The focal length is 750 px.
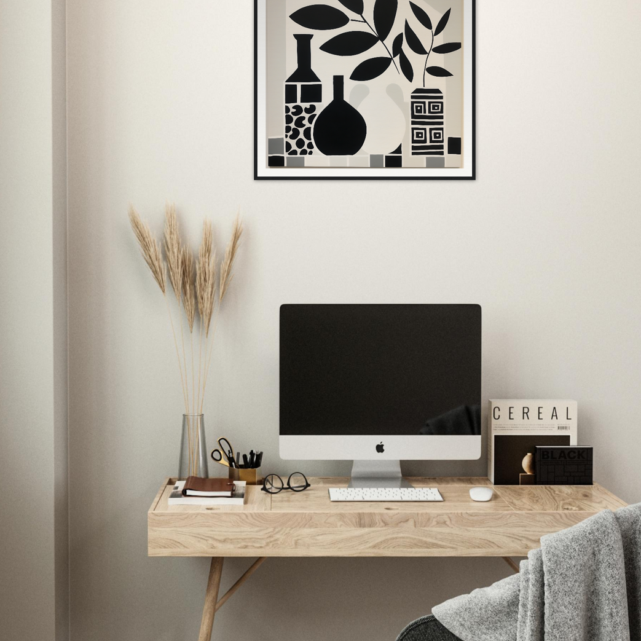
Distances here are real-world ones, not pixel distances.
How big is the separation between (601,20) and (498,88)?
0.35m

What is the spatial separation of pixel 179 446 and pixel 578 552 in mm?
1202

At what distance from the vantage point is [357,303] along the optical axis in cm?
210

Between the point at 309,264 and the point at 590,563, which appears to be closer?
the point at 590,563

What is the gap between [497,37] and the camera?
7.24ft

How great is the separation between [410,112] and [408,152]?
0.38 ft

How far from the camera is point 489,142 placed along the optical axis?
222 centimetres

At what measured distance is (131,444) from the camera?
219cm

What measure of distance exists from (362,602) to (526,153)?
1402mm

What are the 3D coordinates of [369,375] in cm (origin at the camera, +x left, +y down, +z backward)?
(-13, 15, -203)

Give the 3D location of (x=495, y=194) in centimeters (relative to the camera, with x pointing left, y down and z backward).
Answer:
(-51, -37, -222)

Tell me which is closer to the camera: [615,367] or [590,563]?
[590,563]

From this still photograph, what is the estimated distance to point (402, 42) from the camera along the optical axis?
219cm

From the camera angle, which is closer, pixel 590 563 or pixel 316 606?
pixel 590 563

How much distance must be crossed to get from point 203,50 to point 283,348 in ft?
2.96

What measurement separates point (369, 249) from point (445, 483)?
0.70m

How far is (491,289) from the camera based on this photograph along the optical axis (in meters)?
2.23

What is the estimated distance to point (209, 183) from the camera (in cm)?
217

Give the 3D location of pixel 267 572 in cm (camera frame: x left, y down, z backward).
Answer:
(16, 74, -223)

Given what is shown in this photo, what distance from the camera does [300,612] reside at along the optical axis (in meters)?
2.23

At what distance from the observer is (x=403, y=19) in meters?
2.18
